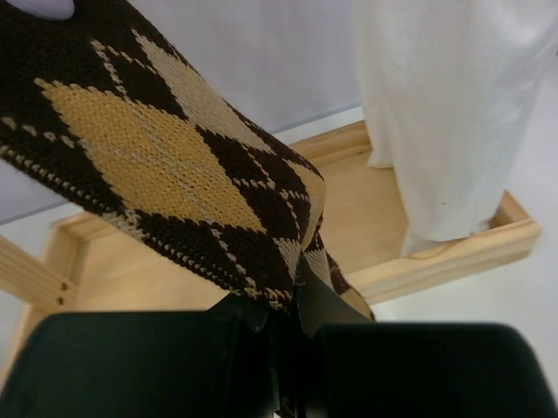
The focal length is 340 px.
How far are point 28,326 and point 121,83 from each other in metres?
0.437

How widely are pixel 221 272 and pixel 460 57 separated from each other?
0.556 feet

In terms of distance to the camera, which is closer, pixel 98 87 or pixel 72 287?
pixel 98 87

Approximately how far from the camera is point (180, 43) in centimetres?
48.3

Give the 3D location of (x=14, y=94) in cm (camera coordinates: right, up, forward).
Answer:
(-5.2, 2.2, 6.5)

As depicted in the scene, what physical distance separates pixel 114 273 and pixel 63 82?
0.454 meters

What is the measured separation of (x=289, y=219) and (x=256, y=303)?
0.098ft

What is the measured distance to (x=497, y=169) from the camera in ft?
0.757

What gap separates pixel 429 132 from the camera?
24.5cm

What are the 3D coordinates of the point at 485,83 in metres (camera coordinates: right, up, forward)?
(0.102, 0.064, 0.170)

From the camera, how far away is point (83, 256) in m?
0.502

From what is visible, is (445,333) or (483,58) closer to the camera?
(445,333)

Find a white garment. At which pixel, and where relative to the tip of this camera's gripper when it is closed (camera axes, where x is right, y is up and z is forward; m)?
[445, 105], offset (0.098, 0.083, 0.058)

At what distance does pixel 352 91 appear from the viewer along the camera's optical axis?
58.8cm

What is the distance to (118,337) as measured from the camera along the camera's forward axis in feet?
0.109

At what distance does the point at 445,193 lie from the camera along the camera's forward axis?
243mm

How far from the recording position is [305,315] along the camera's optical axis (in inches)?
2.99

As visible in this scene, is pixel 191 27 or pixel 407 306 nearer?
pixel 407 306
